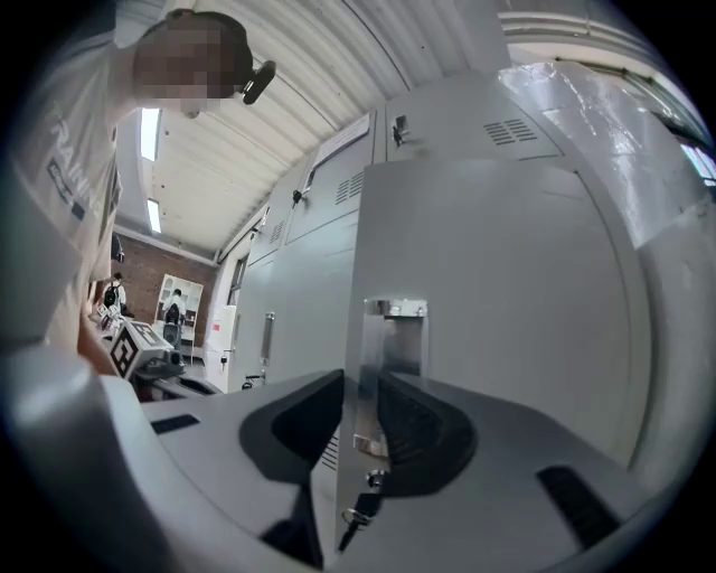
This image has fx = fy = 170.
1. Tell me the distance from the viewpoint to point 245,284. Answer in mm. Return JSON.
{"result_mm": 540}
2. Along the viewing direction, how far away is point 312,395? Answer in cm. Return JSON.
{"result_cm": 7.4}
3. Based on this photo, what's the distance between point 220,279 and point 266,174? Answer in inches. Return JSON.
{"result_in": 111.8}
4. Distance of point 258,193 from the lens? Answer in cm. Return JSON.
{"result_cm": 207.3}
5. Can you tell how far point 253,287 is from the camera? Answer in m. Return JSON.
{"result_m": 0.480}
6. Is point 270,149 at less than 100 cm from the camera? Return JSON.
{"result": false}
